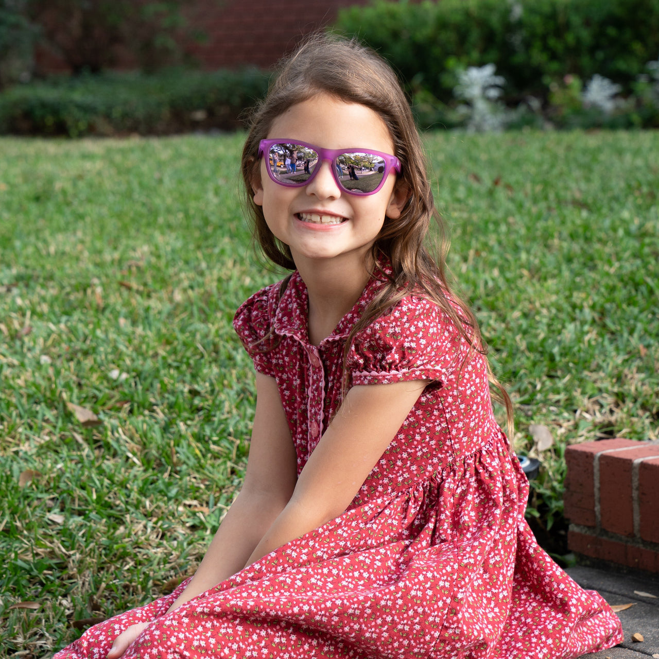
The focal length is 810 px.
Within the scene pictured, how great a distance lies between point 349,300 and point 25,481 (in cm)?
135

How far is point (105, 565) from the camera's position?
2297 millimetres

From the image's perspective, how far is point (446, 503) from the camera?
1.77 metres

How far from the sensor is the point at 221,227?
16.4ft

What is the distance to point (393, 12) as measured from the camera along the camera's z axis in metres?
11.1

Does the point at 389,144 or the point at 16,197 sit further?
the point at 16,197

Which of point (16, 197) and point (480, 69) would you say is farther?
point (480, 69)

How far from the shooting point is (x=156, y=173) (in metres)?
6.73

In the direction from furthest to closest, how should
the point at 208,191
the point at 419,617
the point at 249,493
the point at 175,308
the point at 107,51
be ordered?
the point at 107,51, the point at 208,191, the point at 175,308, the point at 249,493, the point at 419,617

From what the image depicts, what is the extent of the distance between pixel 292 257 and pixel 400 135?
448 millimetres

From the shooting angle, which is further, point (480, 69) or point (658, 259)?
point (480, 69)

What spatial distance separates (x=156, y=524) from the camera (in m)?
2.42

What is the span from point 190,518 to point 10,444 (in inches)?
30.0

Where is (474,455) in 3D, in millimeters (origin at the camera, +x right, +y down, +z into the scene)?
(330, 287, 1846)

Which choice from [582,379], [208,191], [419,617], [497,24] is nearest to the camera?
[419,617]

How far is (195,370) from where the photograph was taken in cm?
318

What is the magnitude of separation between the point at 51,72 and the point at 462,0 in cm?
838

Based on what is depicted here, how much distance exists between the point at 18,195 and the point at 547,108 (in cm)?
655

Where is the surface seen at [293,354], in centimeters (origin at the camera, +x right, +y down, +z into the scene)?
(-9, 6, 194)

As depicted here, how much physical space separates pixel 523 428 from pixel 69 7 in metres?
14.1

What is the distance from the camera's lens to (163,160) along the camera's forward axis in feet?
24.3

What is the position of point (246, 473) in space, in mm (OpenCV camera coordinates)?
(-211, 366, 2055)

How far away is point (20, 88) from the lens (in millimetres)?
12695
